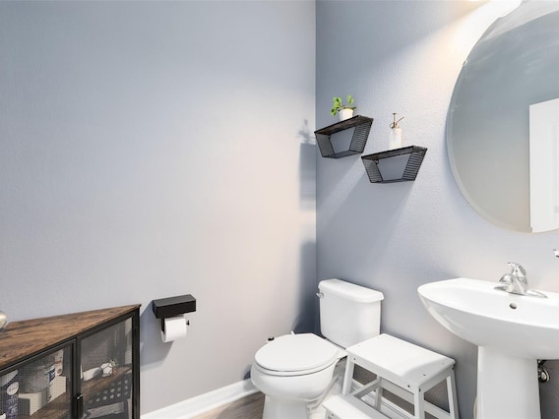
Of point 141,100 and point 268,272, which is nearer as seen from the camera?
point 141,100

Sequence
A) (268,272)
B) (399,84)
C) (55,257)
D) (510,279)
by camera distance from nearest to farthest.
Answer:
(510,279) → (55,257) → (399,84) → (268,272)

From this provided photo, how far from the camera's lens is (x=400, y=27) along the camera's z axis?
155 cm

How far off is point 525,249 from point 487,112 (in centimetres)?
59

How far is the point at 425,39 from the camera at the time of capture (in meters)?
1.44

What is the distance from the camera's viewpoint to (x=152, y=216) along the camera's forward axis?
1527 mm

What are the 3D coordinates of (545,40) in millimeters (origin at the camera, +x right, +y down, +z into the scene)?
(1003, -636, 1097)

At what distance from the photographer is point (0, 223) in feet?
3.91

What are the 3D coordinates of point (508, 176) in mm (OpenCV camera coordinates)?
(933, -134, 1184)

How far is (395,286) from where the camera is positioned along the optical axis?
1.57 m

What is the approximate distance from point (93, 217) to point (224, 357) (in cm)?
111

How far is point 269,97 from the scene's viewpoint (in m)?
1.93

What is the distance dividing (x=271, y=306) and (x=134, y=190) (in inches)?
44.3

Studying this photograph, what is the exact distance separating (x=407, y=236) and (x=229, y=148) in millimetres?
1143

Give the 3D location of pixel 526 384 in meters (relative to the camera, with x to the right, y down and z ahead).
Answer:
(0.81, 0.58, 0.96)

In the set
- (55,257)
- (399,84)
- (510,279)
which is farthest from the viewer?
(399,84)

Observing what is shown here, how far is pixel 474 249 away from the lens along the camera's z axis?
4.12ft

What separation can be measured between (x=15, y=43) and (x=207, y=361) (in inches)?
72.1

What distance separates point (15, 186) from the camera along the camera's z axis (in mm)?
1218

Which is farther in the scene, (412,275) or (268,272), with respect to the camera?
(268,272)

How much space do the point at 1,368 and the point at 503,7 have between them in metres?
2.26

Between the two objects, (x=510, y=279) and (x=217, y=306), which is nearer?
(x=510, y=279)

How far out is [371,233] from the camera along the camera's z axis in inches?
67.2
